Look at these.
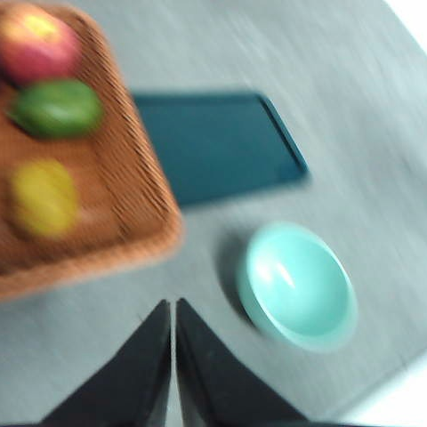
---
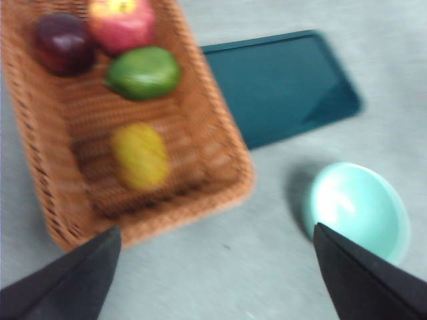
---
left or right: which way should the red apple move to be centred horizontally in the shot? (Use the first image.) right
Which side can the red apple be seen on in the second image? left
